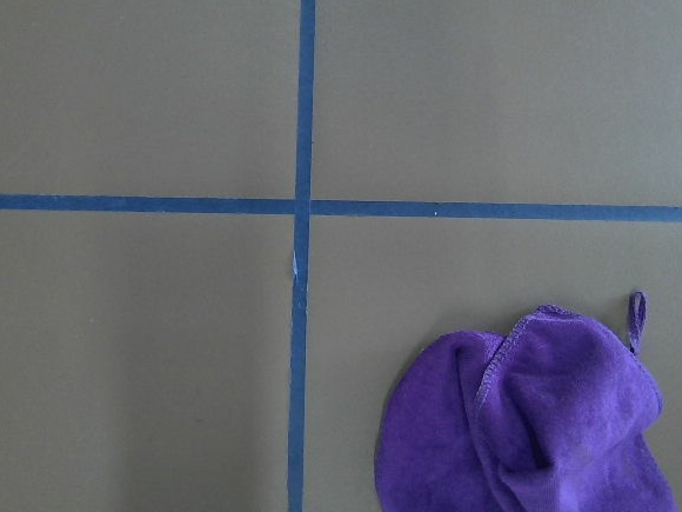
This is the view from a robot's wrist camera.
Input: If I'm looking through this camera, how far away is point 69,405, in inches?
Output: 13.7 inches.
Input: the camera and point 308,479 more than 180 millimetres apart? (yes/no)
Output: Yes.
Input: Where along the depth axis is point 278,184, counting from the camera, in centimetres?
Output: 35.5 centimetres.
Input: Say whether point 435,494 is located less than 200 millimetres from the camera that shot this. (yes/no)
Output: No.
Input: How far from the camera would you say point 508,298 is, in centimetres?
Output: 35.6 centimetres.
